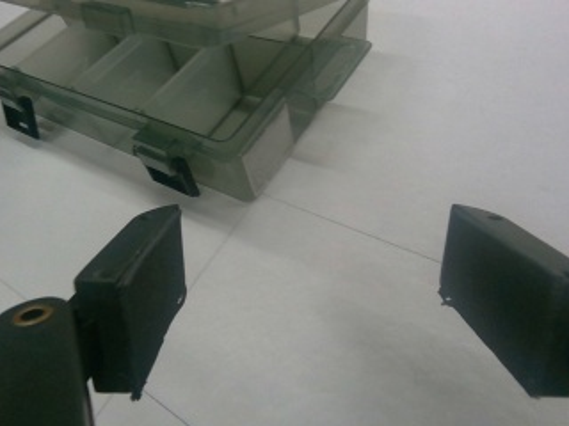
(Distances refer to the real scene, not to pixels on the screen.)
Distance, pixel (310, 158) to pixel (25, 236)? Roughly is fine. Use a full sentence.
Measured in 3D, the distance from pixel (310, 158) to pixel (25, 236) is 15 centimeters.
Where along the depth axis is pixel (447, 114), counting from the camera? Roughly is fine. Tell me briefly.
In camera coordinates, pixel (447, 114) has a depth of 19 centimeters.
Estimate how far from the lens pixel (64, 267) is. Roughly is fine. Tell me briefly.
From the lens, pixel (64, 267) is about 17 centimeters away.
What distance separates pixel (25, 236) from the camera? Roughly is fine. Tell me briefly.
In camera coordinates, pixel (25, 236) has a depth of 19 centimeters.
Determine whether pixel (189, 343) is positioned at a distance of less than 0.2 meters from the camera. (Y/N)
Y
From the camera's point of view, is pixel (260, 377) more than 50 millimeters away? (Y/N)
Y
